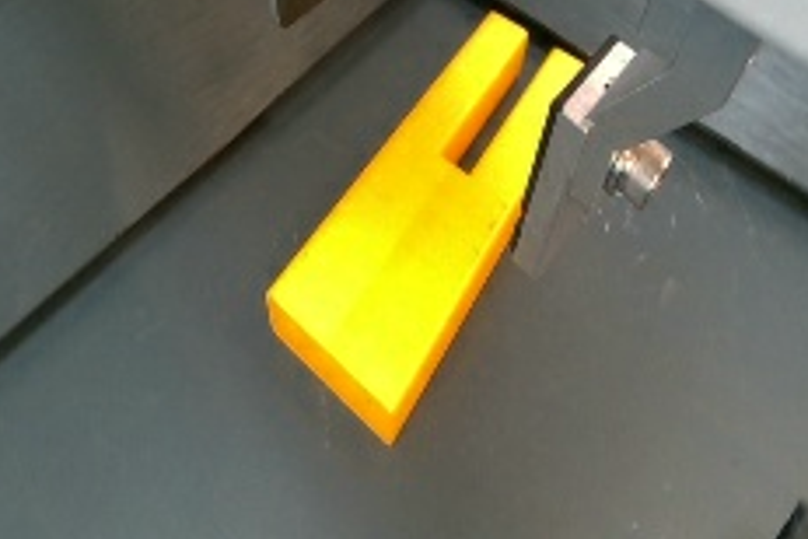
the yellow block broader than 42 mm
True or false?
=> True.
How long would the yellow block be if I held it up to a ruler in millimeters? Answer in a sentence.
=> That's around 149 mm.
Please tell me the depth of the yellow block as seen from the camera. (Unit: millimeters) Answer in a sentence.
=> That's 179 mm.
